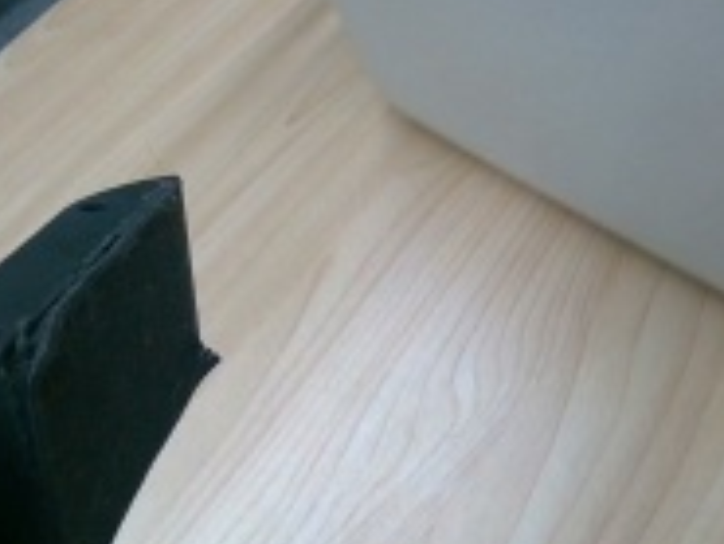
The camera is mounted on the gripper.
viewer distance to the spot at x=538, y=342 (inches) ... 10.7
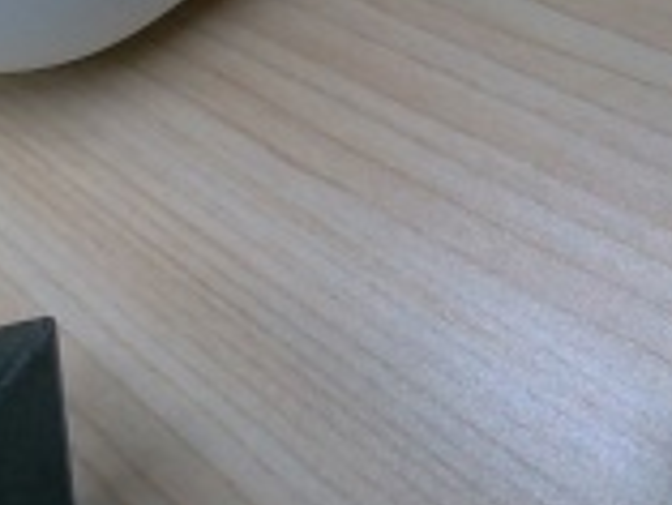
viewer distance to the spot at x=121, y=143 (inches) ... 5.3
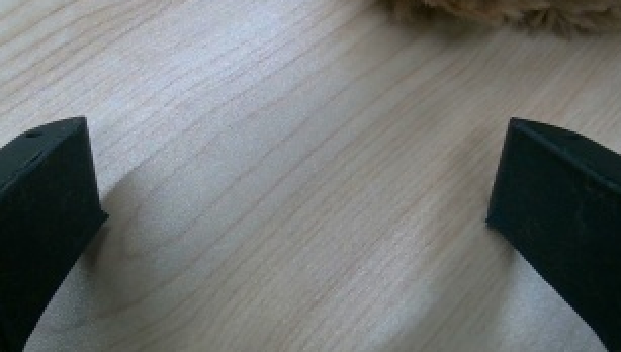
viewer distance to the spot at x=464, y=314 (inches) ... 3.8
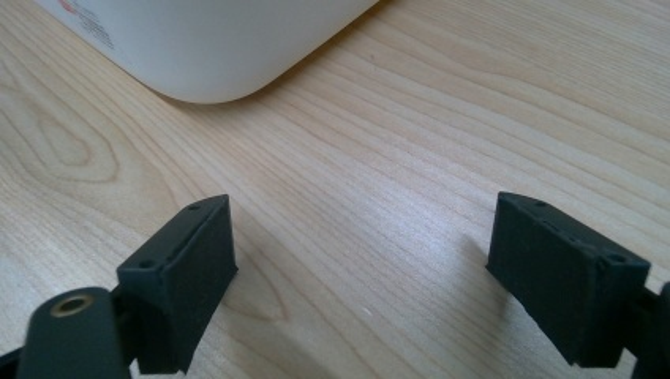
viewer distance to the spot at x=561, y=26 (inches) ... 6.4
